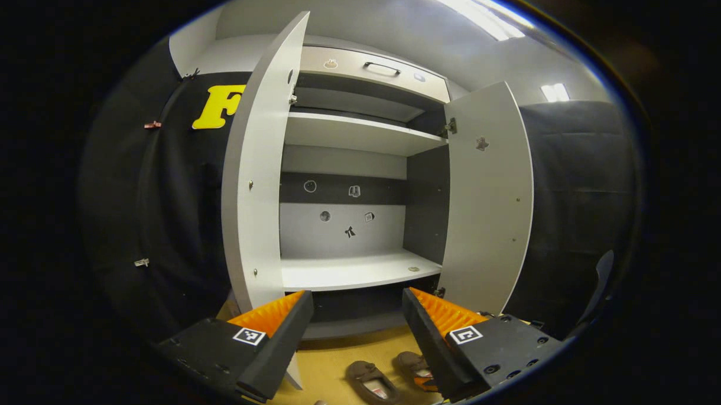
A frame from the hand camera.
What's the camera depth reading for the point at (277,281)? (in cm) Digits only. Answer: 30.0
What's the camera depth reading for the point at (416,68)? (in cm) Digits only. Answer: 49.6
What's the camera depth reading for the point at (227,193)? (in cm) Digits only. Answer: 12.6
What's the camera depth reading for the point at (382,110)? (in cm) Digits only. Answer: 66.0
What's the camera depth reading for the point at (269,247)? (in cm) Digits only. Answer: 26.7
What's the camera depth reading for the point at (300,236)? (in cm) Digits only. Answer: 65.5
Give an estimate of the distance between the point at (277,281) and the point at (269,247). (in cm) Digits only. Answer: 9.4
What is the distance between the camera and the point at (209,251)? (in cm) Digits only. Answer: 67.8
